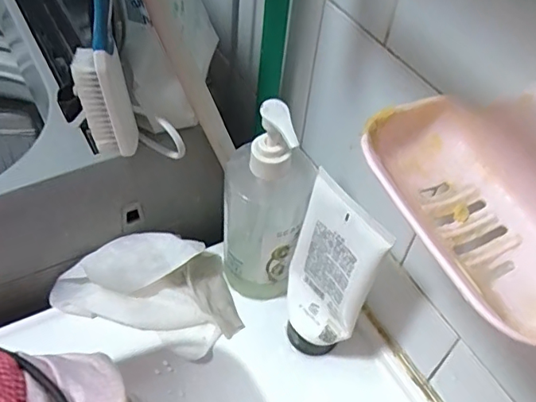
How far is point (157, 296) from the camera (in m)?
0.456
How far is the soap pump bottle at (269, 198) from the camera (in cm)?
43.6
